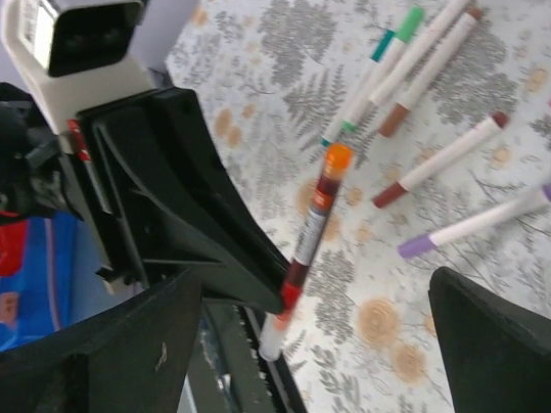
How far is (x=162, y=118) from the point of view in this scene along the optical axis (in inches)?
9.06

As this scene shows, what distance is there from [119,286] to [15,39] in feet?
0.408

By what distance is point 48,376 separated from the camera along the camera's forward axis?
6.8cm

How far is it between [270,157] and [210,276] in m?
0.300

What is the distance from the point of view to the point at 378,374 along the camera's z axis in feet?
1.134

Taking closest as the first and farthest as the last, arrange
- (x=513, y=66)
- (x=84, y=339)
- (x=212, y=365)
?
1. (x=84, y=339)
2. (x=513, y=66)
3. (x=212, y=365)

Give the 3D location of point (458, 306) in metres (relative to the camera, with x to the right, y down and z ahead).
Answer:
(0.049, 0.027, 0.113)

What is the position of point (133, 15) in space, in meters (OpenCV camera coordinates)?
(-0.063, -0.085, 0.206)

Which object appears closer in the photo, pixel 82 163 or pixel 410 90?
pixel 82 163

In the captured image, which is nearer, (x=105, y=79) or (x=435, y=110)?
(x=105, y=79)

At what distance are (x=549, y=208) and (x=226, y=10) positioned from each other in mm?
548

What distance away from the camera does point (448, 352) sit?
0.403 feet

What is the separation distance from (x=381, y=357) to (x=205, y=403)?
0.812 ft

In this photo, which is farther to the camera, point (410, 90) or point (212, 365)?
point (212, 365)

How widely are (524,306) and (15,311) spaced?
0.850 metres

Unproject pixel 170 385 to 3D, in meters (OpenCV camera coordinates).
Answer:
(-0.027, 0.047, 0.117)

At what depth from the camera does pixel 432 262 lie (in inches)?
13.03

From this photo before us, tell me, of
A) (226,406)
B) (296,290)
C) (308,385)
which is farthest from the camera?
(226,406)

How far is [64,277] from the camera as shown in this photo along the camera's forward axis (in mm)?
908

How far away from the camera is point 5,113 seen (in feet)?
0.846

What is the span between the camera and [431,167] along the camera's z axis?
1.116 ft

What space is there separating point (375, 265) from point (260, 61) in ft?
1.062

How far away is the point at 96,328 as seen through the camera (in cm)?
9.4
